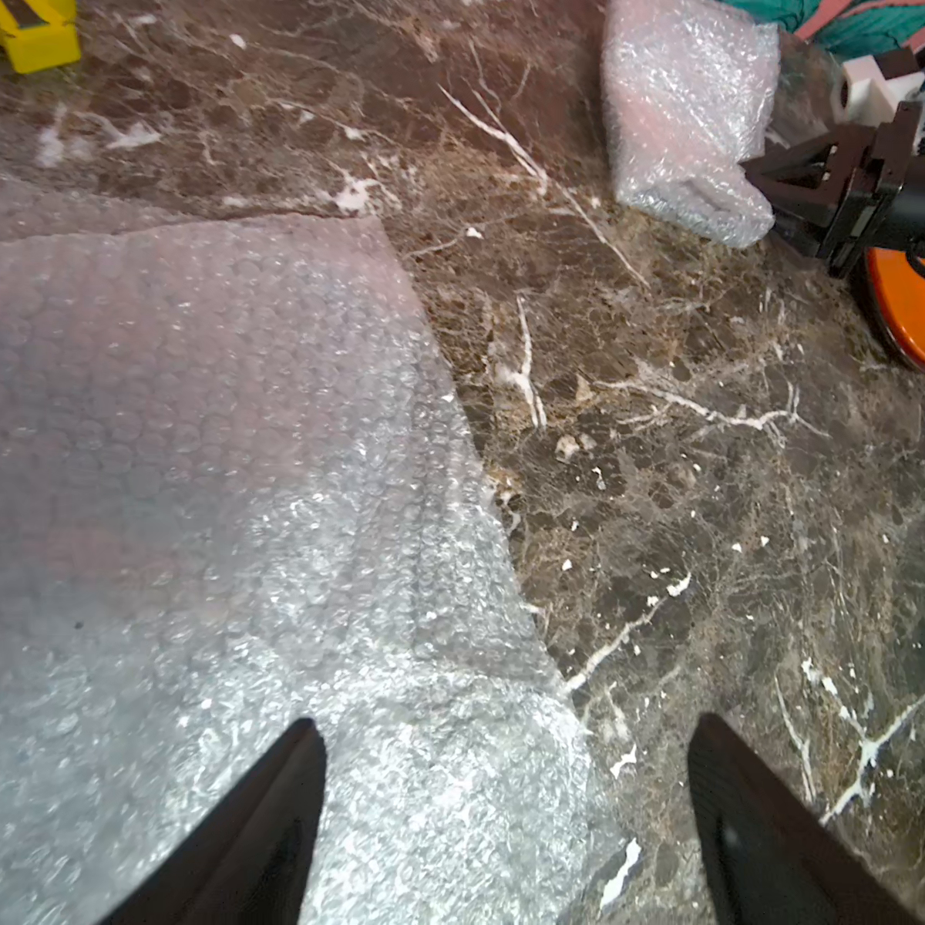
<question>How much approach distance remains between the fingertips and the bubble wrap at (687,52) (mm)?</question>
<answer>390 mm</answer>
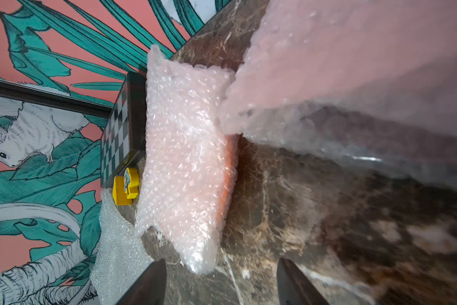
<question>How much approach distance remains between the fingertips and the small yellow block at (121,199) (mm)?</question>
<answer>230 mm</answer>
